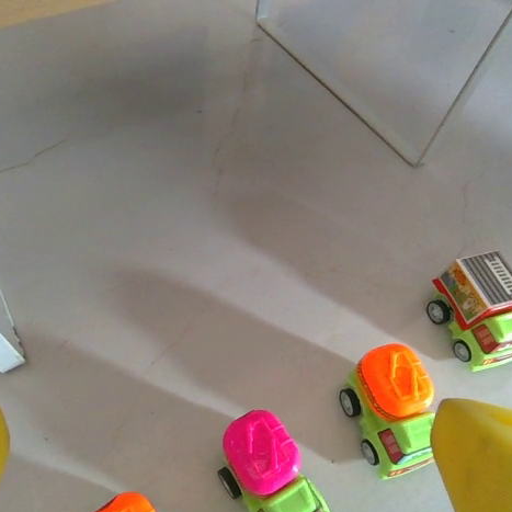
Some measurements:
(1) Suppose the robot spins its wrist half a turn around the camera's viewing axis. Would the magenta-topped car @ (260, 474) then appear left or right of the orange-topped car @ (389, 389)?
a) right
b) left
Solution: a
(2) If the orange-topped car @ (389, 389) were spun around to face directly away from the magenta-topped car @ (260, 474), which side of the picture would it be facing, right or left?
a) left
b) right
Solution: b
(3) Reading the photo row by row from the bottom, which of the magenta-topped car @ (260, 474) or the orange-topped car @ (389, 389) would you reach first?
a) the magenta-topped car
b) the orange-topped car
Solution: a
